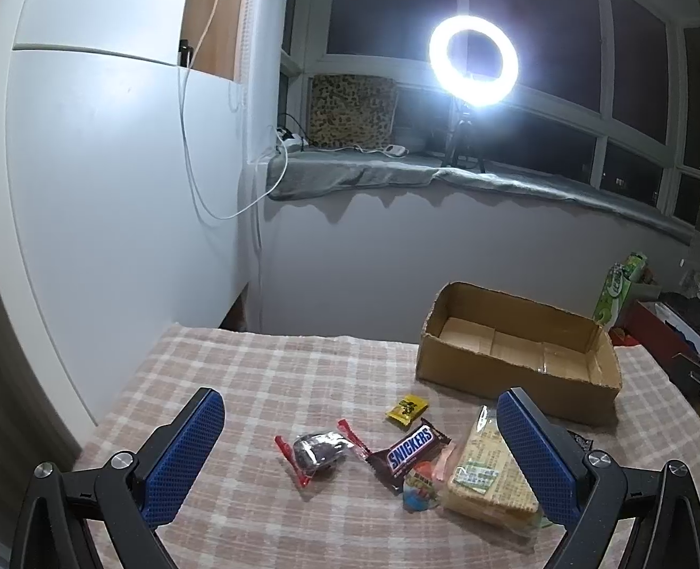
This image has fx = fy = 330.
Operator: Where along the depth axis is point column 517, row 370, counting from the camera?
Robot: 30.6 cm
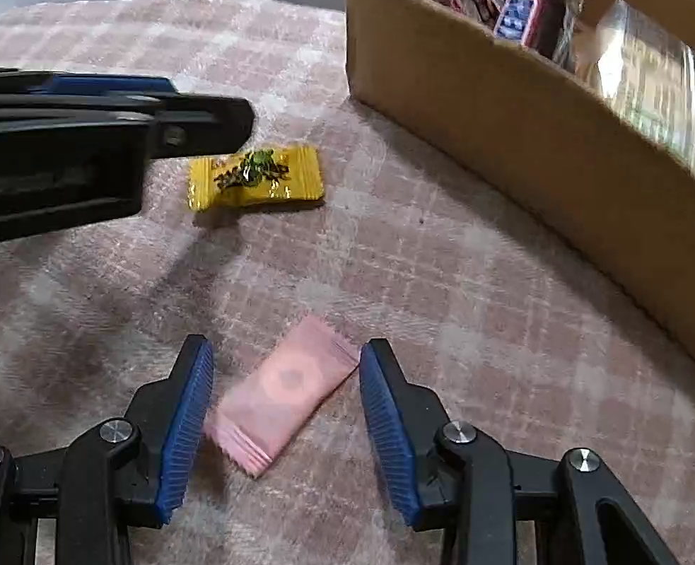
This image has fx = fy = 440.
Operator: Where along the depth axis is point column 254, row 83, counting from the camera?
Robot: 17.9 cm
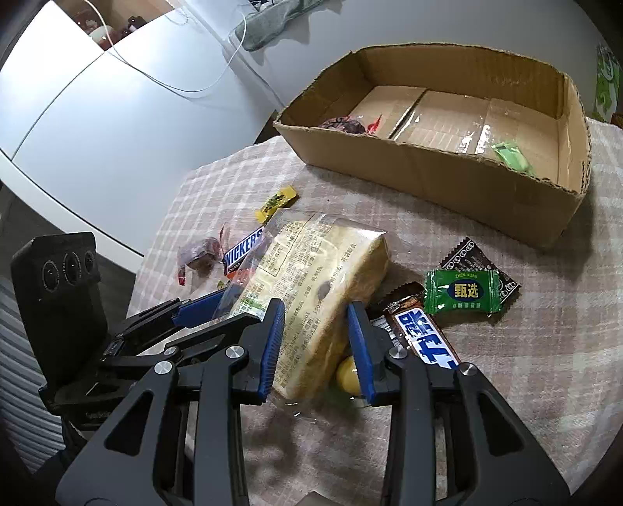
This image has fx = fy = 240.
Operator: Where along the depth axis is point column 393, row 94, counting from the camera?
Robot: 23.6 cm
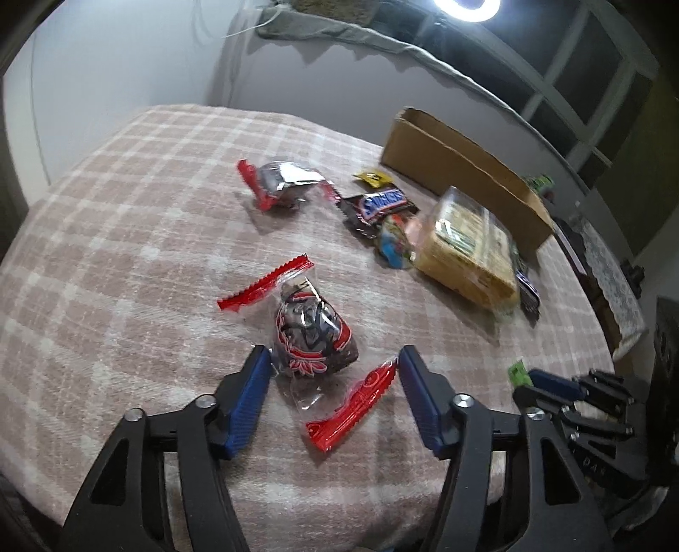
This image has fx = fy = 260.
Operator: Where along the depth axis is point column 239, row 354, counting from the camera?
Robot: 11.8 cm
